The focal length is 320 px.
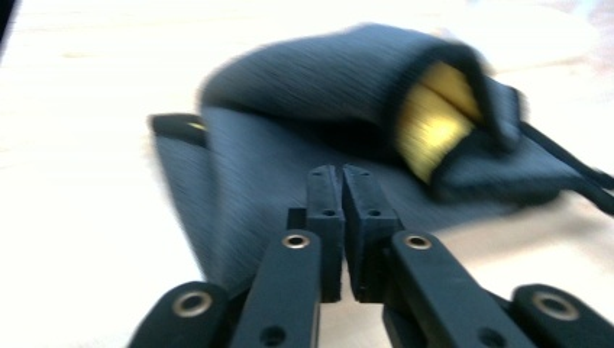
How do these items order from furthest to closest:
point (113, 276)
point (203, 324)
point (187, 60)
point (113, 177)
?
point (187, 60)
point (113, 177)
point (113, 276)
point (203, 324)

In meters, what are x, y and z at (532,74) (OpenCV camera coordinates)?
(0.210, -0.093, 0.291)

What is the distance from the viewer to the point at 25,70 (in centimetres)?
21.5

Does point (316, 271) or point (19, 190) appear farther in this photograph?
point (19, 190)

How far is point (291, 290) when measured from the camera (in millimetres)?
56

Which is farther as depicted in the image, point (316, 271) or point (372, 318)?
point (372, 318)

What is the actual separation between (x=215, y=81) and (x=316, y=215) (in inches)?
4.70

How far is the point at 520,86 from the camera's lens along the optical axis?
0.904ft

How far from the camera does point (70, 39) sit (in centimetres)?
24.4

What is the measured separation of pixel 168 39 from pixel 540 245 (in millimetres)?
299

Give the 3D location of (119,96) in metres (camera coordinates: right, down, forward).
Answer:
(-0.126, -0.052, 0.209)

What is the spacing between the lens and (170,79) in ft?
0.74

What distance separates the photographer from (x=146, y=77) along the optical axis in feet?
0.74

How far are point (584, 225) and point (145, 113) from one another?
277 millimetres

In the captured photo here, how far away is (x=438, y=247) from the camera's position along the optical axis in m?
0.07

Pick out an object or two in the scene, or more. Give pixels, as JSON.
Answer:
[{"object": "dark grey fabric pouch", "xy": [362, 123]}]

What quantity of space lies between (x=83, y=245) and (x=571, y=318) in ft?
0.57

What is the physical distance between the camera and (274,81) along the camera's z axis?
14.5 cm
